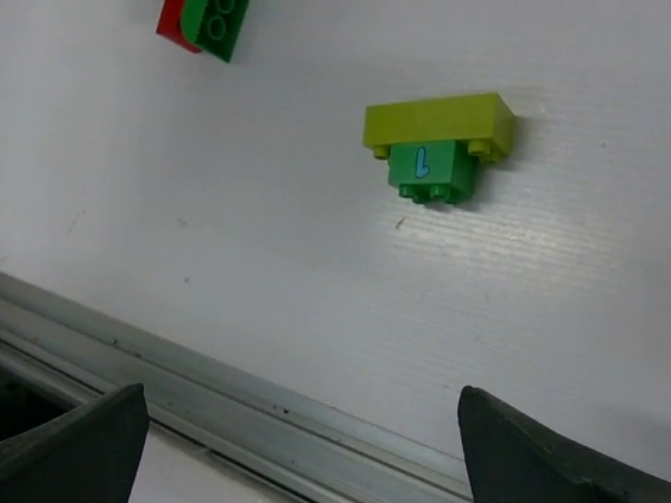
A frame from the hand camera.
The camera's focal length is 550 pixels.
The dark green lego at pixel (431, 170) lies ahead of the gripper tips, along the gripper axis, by 0.133 m.
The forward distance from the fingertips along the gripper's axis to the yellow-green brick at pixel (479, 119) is 0.140 m.
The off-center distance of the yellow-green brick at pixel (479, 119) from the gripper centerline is 0.072 m to the right.
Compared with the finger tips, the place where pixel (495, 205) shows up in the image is higher.
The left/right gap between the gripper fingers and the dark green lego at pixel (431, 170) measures 0.054 m to the right.
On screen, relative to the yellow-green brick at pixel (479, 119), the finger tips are lower.
